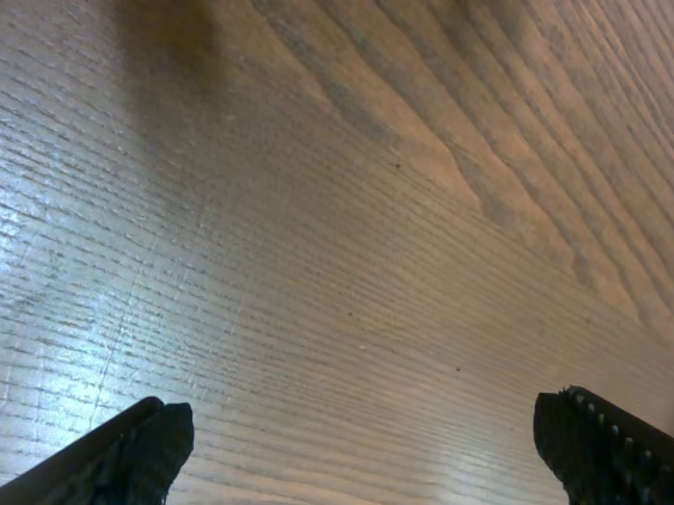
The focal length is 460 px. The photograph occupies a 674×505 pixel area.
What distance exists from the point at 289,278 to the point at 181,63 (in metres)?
0.09

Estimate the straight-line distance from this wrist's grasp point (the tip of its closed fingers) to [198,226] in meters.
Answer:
0.10

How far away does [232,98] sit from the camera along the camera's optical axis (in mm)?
152

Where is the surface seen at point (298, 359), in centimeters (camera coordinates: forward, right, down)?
(20.6, -1.7, 4.8)

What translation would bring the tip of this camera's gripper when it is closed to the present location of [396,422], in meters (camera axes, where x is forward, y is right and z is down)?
(0.153, 0.029, 0.060)

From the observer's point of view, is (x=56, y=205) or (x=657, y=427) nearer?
(x=56, y=205)

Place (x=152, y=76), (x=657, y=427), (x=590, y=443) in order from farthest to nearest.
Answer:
(x=657, y=427)
(x=152, y=76)
(x=590, y=443)

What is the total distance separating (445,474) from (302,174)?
22.1 centimetres

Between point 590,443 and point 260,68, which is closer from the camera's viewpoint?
point 590,443

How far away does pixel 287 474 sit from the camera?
0.23 meters

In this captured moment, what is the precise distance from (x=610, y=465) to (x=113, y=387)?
17.1cm

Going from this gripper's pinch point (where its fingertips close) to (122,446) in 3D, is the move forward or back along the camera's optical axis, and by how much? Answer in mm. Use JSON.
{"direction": "back", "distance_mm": 22}

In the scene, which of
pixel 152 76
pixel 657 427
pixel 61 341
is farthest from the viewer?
pixel 657 427

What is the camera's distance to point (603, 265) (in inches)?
10.24

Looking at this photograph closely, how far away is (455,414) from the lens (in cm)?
26.5

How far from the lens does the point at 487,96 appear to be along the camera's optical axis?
187 mm

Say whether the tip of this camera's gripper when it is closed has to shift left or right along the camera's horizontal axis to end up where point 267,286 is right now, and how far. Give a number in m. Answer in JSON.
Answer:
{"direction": "left", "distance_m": 0.032}

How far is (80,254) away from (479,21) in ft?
0.55

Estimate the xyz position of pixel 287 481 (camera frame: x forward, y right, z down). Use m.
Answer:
(0.236, -0.026, 0.119)

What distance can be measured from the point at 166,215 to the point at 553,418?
0.13 metres

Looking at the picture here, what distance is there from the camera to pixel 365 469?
0.25 meters

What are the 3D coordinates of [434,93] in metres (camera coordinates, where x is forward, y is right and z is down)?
(0.178, 0.038, -0.063)

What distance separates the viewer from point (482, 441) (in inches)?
11.23

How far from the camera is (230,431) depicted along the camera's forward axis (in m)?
0.21

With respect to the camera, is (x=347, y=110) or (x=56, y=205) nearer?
(x=56, y=205)

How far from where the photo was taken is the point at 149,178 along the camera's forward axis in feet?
0.50

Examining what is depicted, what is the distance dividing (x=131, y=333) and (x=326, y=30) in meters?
0.13
